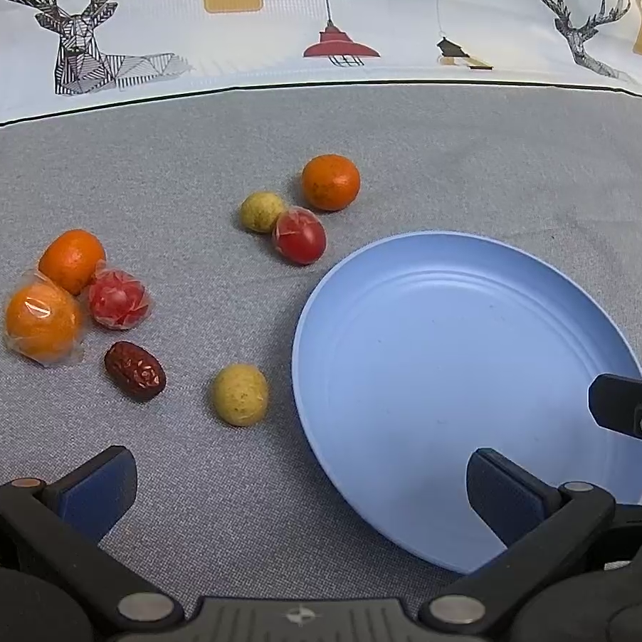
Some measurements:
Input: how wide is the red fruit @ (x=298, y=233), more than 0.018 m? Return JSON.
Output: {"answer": true}
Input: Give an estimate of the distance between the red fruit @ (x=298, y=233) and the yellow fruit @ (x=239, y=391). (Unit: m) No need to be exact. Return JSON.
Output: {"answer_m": 0.11}
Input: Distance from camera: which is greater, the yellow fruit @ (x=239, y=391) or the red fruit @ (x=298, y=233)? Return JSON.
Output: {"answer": "red fruit"}
